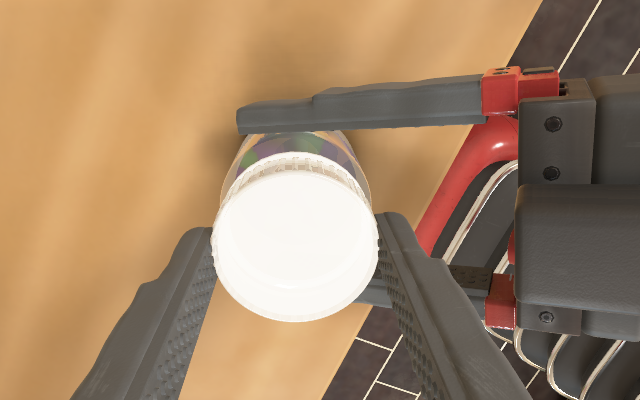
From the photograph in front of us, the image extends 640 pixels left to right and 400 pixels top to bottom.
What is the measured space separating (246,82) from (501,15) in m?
0.131

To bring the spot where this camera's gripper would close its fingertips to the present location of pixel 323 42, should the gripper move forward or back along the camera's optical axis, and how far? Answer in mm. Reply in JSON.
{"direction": "forward", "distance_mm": 60}

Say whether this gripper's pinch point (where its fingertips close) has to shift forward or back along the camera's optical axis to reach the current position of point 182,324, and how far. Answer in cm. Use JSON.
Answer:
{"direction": "back", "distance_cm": 5.3}

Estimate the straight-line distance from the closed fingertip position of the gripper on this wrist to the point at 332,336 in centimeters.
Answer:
14.0

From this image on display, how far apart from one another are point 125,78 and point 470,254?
0.818 meters

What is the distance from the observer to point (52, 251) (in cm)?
25.9

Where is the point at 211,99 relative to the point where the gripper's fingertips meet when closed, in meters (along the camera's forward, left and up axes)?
(0.067, 0.047, 0.066)

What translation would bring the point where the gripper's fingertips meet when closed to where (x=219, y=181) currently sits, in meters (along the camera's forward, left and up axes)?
(0.082, 0.046, 0.025)

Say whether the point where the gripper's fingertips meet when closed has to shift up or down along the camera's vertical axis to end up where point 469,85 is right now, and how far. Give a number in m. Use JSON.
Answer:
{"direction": "up", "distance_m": 0.052}

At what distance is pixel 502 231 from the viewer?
89.2cm

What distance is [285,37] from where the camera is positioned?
0.225 meters

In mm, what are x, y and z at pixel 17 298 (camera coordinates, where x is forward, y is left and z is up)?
(268, 177, -58)

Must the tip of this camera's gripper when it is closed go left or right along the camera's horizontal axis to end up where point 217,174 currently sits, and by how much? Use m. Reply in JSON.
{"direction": "left", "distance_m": 0.047}

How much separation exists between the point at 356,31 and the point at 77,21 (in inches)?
5.27

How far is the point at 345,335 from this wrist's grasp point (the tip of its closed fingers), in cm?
14.1

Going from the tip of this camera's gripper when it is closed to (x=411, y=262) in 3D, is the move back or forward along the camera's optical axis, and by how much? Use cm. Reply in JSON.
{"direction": "back", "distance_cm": 4.0}

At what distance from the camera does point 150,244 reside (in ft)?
0.853

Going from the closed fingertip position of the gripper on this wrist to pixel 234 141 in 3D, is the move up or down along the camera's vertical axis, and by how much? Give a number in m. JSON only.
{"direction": "up", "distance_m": 0.046}

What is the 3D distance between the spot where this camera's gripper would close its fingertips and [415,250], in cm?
4.9

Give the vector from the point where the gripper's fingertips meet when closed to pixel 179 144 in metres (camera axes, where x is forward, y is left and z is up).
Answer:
(0.074, 0.065, 0.044)
